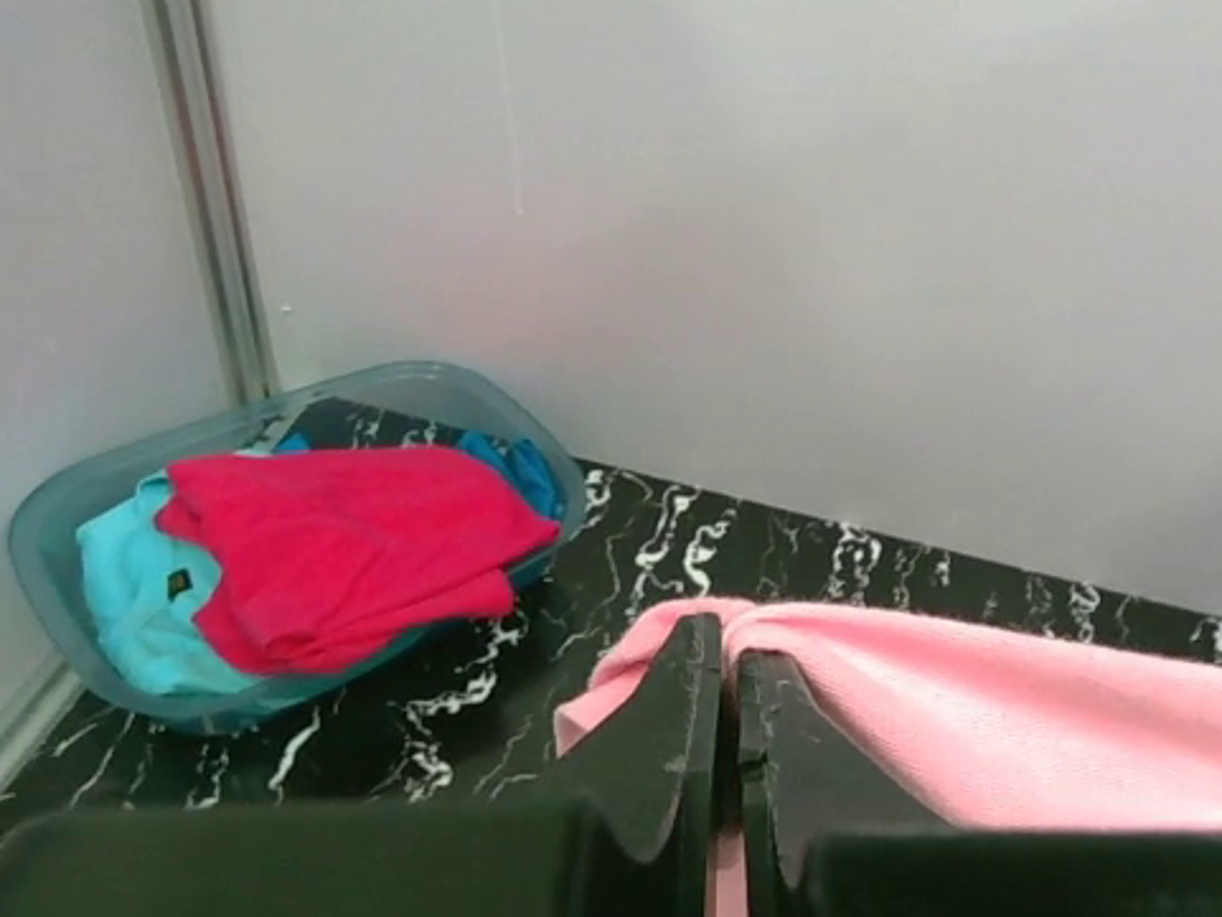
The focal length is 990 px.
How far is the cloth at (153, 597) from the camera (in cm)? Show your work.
Real span ≈ 8.4 cm
Edges: (95, 617), (220, 575)
Span in the image = √((220 − 95)² + (617 − 575)²) = 132 px
Depth = focal length × real span / span in the image = 990 × 8.4 / 132 = 63.0 cm
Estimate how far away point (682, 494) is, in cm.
89.0
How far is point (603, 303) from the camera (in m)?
0.775
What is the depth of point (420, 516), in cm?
71.5
